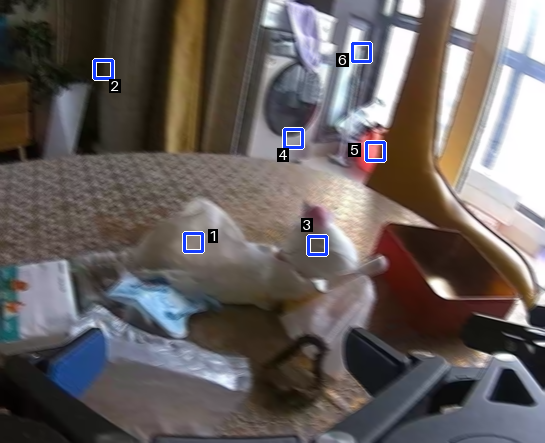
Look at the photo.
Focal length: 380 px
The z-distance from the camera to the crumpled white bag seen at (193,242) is 0.414 meters.
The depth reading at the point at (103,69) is 1.569 meters.
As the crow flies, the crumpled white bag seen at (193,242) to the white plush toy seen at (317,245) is 0.138 meters.
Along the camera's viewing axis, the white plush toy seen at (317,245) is 0.418 meters out.
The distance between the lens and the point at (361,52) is 2.488 meters.
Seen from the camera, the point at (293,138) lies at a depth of 2.231 meters.
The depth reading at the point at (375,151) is 2.475 meters.
